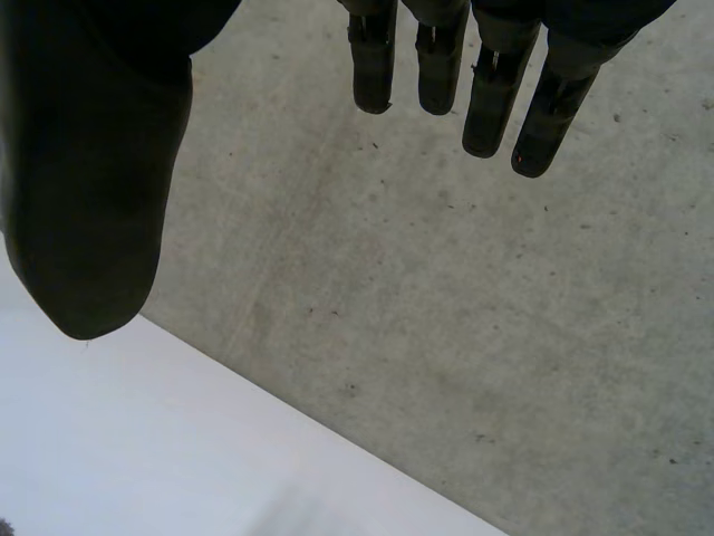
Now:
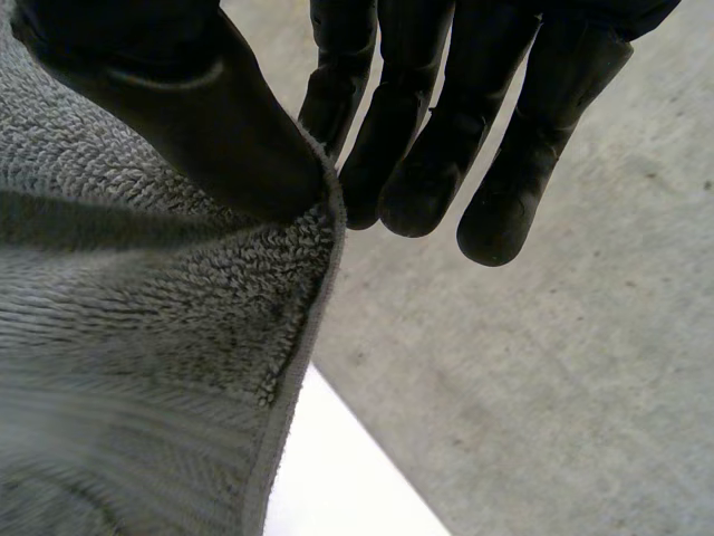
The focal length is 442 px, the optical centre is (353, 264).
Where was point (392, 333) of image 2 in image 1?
[378, 352]
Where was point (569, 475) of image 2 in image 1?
[595, 426]
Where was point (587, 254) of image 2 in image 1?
[537, 211]
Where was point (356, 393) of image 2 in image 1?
[361, 428]
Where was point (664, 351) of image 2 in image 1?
[635, 277]
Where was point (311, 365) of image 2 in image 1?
[301, 414]
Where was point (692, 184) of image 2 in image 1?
[604, 121]
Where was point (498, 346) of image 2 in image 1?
[486, 327]
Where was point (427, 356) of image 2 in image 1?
[421, 362]
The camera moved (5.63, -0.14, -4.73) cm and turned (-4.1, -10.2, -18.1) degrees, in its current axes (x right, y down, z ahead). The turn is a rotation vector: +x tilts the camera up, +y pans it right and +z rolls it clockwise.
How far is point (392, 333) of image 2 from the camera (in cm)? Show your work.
In image 1: (378, 352)
Lens distortion: small
Without the rotation = (378, 352) rotated by (4.1, 10.2, 18.1) degrees = (432, 337)
Shift in x = 432 - 392 = 40 px
Pixels from centre = 432 - 353 = 79 px
Depth = (focal length · move right - pixels from centre · move ahead) / shift = (442 · 5.63 - 79 · (-4.73)) / 40 = (2488.46 - (-373.67)) / 40 = 2862.13 / 40 = 71.6 cm
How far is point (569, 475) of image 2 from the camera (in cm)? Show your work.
In image 1: (595, 426)
Lens distortion: small
Without the rotation = (595, 426) rotated by (4.1, 10.2, 18.1) degrees = (632, 491)
Shift in x = 632 - 569 = 63 px
Pixels from centre = 632 - 353 = 279 px
Depth = (focal length · move right - pixels from centre · move ahead) / shift = (442 · 5.63 - 279 · (-4.73)) / 63 = (2488.46 - (-1319.67)) / 63 = 3808.13 / 63 = 60.4 cm
